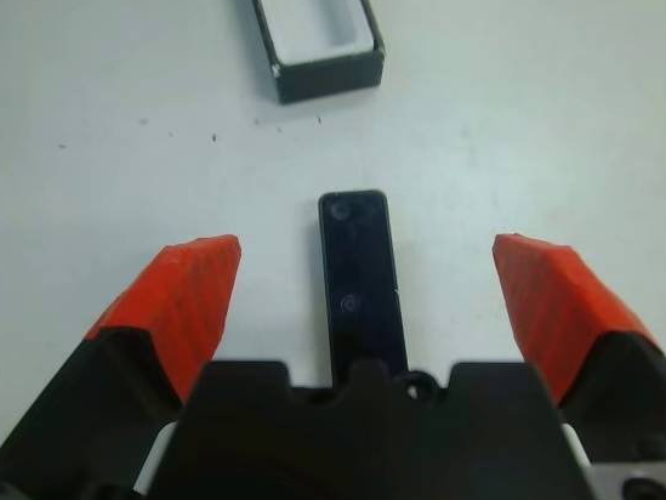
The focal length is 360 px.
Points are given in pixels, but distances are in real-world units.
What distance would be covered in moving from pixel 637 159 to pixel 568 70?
5.2cm

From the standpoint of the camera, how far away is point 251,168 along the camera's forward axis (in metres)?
0.160

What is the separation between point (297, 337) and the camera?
14.0 cm

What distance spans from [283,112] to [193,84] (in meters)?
0.042

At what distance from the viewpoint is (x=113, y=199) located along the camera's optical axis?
6.20 inches

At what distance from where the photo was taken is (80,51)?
178 mm

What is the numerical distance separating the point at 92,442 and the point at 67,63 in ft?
0.587

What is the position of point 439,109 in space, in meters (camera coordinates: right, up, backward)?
(0.048, 0.063, -0.164)

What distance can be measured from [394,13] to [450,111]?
0.056 m

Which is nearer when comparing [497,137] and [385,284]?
[385,284]

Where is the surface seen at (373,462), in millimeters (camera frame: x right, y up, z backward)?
(5, -28, -45)

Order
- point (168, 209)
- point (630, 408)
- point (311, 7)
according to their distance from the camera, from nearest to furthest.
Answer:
point (630, 408) → point (168, 209) → point (311, 7)

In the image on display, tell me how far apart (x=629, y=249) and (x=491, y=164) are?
69 millimetres

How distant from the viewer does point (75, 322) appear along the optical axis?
144 millimetres

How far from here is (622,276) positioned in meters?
0.141

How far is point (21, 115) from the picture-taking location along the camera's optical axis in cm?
17.0

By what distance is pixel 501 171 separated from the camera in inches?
6.13

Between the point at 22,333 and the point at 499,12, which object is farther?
the point at 499,12

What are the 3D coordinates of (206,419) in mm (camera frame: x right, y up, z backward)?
(-18, -24, -52)

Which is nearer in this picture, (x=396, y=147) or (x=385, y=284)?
(x=385, y=284)

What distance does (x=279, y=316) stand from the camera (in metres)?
0.142

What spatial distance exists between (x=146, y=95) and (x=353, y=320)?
0.442 ft

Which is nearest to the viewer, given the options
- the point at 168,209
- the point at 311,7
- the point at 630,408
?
the point at 630,408
